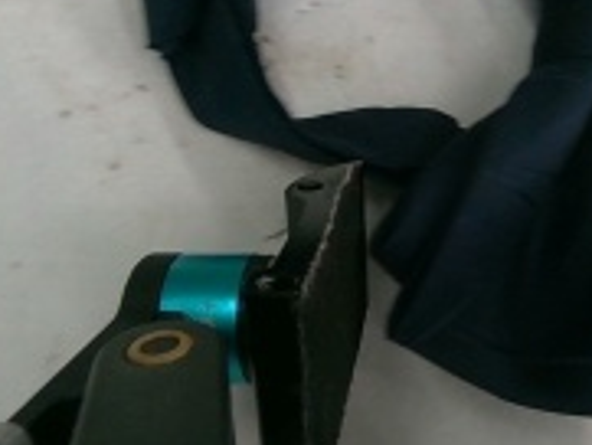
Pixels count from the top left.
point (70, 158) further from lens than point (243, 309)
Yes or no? yes
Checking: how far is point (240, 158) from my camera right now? 12.2 centimeters
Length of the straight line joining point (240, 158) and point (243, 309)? 5.0 centimeters
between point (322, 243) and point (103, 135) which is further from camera point (103, 135)
